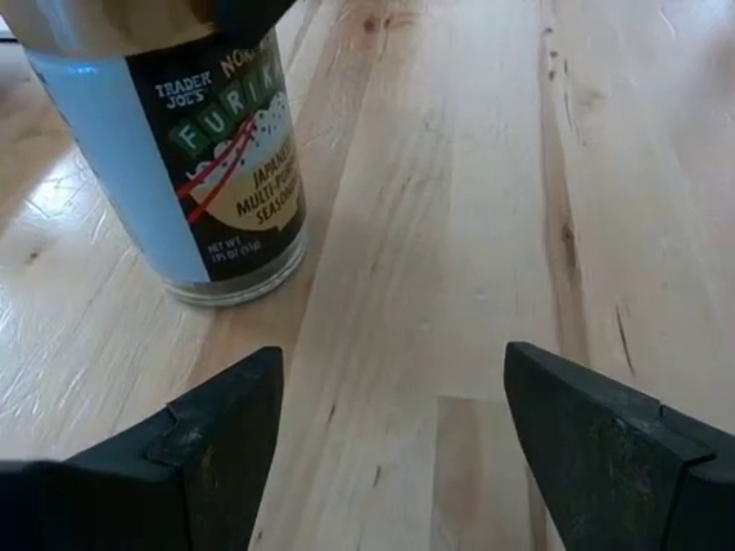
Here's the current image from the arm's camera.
(1) Shift the hand to face the jar at (x=210, y=169): how much over and up or down in centimetres?
Solution: Left by 4.4 cm; up by 3.9 cm.
(2) What's the approach-axis offset to the jar at (x=210, y=169) from the fingertips in centimetres?
Solution: 3.3 cm.
